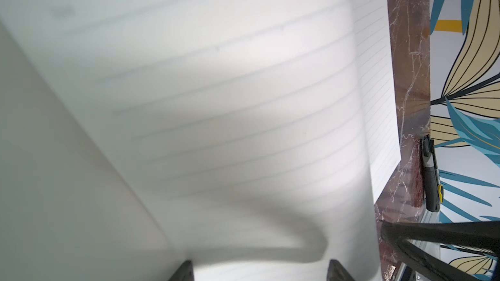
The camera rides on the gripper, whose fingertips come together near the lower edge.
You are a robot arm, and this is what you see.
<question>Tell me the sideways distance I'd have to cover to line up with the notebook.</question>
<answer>Left by 1.2 cm</answer>
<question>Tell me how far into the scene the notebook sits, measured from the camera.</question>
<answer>5.7 cm</answer>
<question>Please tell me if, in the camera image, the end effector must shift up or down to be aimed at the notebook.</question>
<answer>Up</answer>
